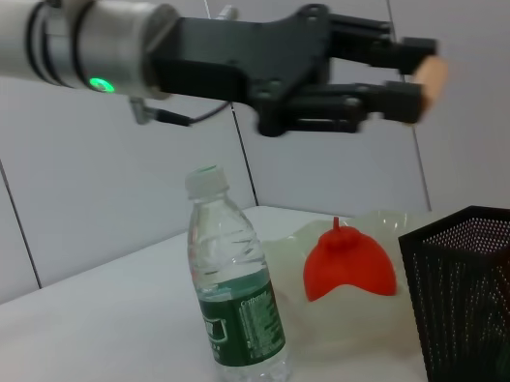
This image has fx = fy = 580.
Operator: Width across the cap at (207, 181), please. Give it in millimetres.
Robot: Somewhere near 21 millimetres.
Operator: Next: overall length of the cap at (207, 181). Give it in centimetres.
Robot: I'd put the cap at (207, 181) at 3.1 centimetres.
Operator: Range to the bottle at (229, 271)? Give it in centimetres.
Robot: The depth is 43.3 centimetres.
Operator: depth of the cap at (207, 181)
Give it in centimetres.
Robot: It's 43.3 centimetres away.
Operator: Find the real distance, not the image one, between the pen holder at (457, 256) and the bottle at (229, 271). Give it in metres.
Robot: Estimated: 0.157 metres.
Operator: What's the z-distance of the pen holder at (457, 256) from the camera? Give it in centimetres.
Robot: Roughly 35.0 centimetres.
